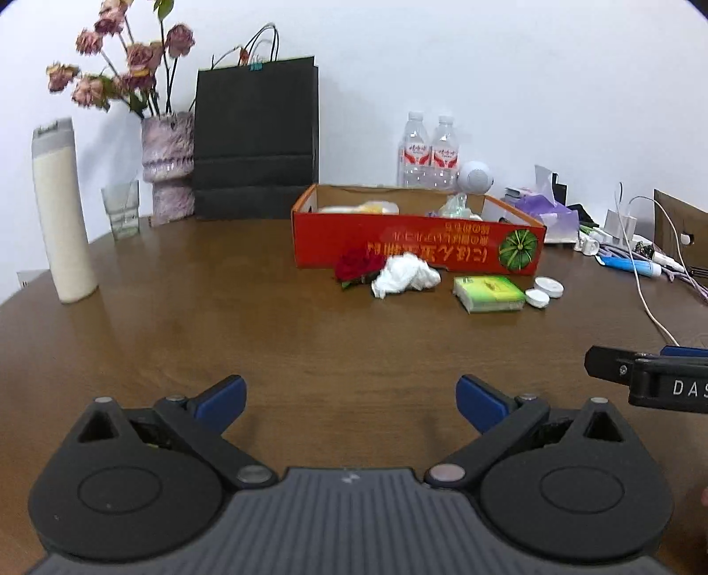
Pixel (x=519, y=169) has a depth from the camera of 67.6cm.
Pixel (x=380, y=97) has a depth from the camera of 61.1cm.
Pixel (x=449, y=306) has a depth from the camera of 31.5cm.
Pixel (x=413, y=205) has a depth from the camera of 56.5cm.
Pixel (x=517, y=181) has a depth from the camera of 68.9cm.
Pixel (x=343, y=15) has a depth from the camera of 51.7cm.
